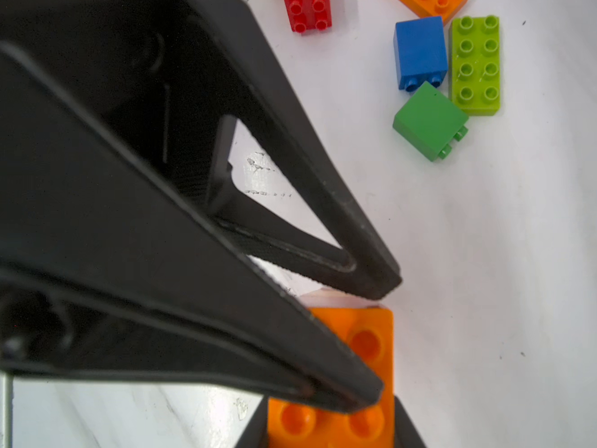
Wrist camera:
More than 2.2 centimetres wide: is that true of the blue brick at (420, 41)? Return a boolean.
True
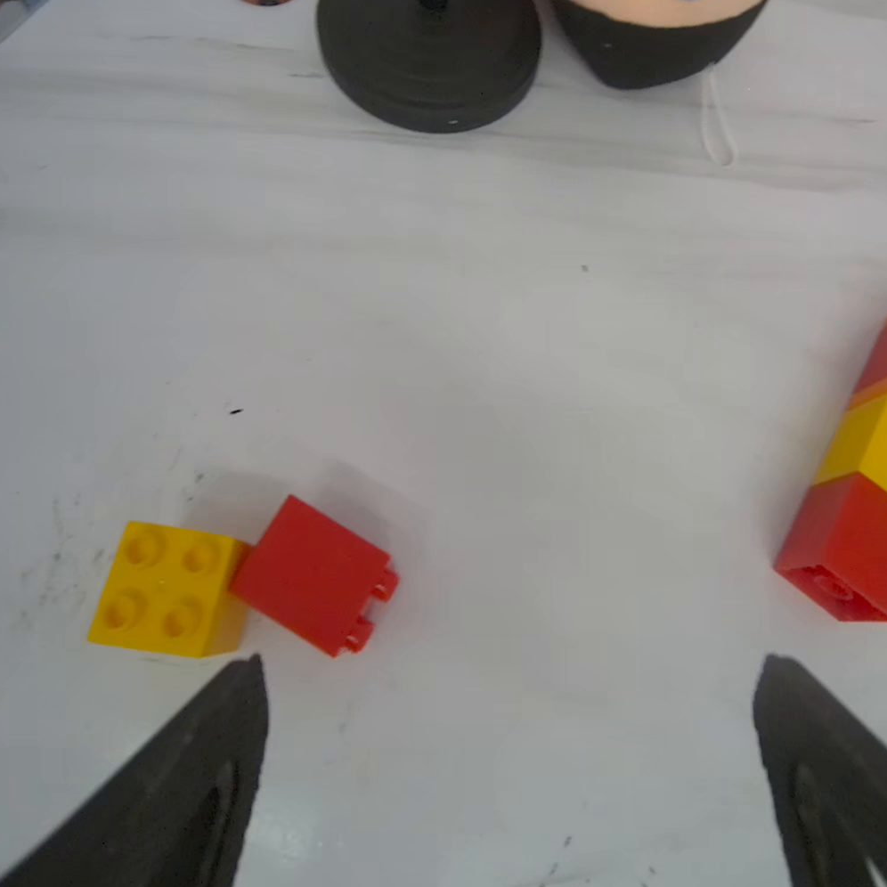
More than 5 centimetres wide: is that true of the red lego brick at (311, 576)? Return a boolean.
False
